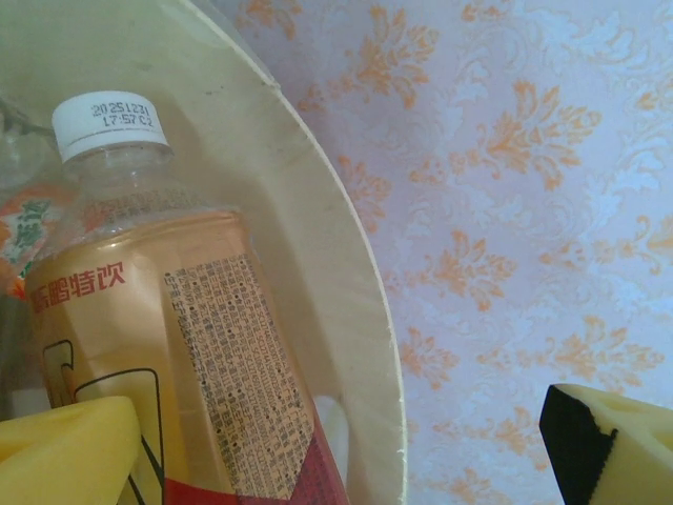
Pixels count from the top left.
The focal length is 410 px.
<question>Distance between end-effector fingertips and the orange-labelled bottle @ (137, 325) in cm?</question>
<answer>The gap from the gripper tips to the orange-labelled bottle @ (137, 325) is around 5 cm.</answer>
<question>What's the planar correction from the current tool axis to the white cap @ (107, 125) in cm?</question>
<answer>The horizontal and vertical correction to target the white cap @ (107, 125) is 6 cm to the left and 5 cm up.</answer>
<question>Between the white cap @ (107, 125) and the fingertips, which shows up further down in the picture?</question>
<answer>In the picture, the fingertips appear further down.</answer>
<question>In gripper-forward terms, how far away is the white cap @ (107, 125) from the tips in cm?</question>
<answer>Moving straight along its axis, the tool tip reaches the level of the white cap @ (107, 125) after 5 cm.</answer>
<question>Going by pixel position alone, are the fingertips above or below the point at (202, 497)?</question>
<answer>The fingertips appear above the point at (202, 497) in the photo.</answer>
